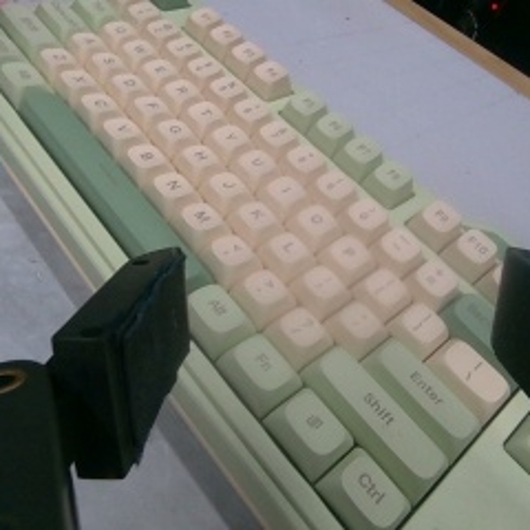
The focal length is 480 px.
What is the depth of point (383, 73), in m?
0.360
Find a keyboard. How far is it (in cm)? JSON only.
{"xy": [361, 418], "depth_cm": 14.3}
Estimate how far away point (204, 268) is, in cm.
16.6
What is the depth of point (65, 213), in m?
0.175
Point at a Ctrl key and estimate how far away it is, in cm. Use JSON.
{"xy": [358, 491], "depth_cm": 13.0}
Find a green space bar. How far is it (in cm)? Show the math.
Pixel: (131, 217)
Endpoints: (92, 209), (128, 179)
Size in pixels = √((128 − 92)² + (209 − 179)²) = 47 px
Physical size ≈ 1.7 cm
Depth = focal length × physical size / size in pixels = 480 × 1.7 / 47 = 17.4 cm
